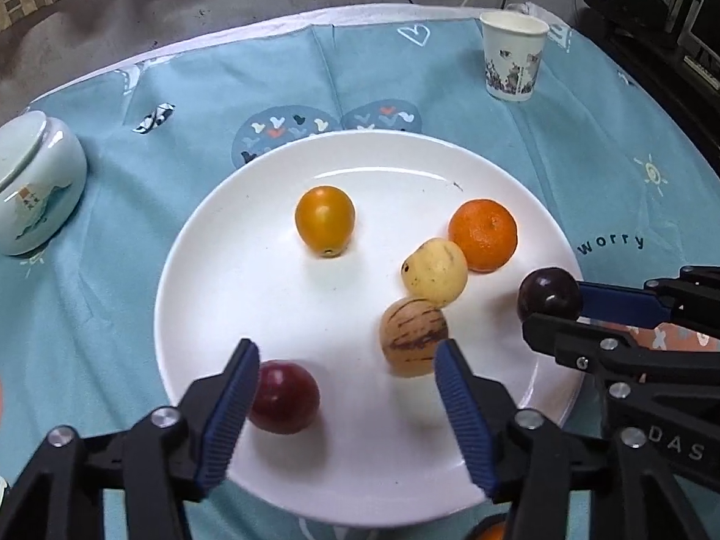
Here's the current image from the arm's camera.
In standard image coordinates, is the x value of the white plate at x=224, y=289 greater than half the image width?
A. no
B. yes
A. no
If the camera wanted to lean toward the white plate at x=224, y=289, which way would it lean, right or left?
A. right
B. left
B. left
